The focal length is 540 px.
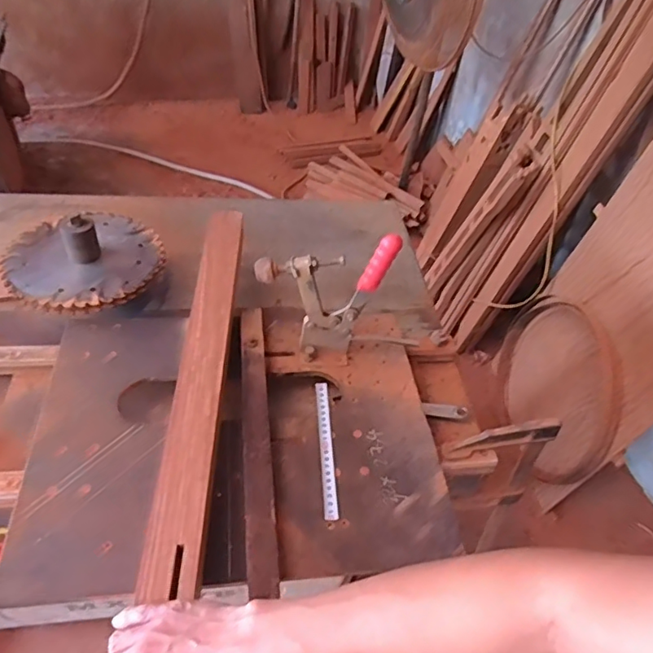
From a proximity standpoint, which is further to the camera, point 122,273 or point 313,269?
point 122,273

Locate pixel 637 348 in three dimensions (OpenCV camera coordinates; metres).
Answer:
(0.781, 0.054, 1.355)

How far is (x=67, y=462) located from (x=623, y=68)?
4.822 feet

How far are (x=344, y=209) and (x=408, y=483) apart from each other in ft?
2.173

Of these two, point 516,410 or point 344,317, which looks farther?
point 516,410

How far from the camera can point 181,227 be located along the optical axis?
1029 millimetres

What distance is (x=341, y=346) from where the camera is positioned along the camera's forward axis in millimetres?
775

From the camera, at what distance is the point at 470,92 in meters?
2.393

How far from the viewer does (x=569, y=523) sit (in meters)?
1.539

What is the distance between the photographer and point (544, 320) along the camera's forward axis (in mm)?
1640

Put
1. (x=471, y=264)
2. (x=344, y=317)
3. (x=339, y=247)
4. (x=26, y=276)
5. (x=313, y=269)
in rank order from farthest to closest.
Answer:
(x=471, y=264) > (x=339, y=247) > (x=26, y=276) > (x=344, y=317) > (x=313, y=269)

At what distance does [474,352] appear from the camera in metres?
1.919

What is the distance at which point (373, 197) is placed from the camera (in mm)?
2342

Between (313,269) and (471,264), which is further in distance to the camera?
(471,264)

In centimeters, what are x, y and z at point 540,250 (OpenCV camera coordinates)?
(64.7, -23.0, 163.1)

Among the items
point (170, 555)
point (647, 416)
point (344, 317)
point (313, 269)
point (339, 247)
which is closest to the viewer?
point (170, 555)

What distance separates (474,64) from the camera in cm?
232.6

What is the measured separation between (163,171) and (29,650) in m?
2.013

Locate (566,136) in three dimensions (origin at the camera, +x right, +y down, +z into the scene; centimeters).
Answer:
(66.9, -53.1, 150.5)

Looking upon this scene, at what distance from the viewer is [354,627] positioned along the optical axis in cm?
38.7

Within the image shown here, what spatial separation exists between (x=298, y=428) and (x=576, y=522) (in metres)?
1.199

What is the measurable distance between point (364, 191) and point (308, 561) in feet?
6.425

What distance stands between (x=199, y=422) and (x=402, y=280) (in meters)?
0.512
